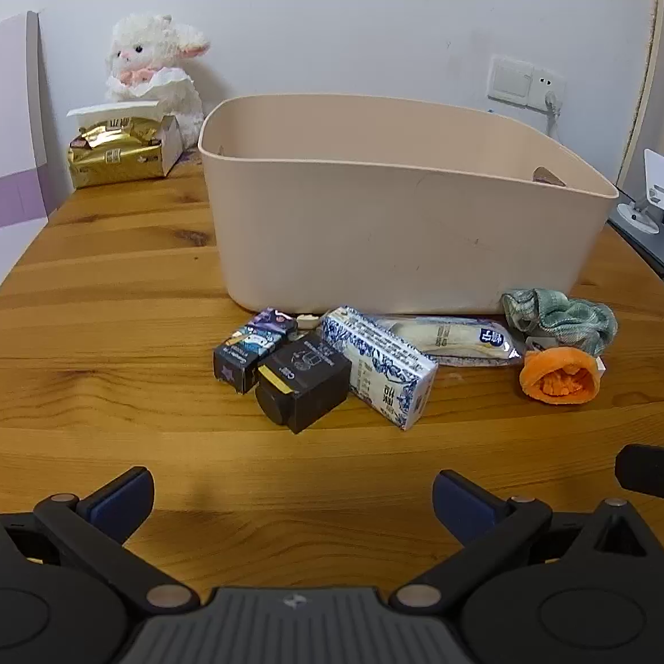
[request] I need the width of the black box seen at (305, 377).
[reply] Somewhere near 0.051 metres.
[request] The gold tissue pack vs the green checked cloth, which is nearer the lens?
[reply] Going with the green checked cloth.
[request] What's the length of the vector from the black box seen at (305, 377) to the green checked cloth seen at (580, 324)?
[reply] Approximately 0.171 metres.
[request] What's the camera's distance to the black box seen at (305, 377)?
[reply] Estimated at 0.216 metres.
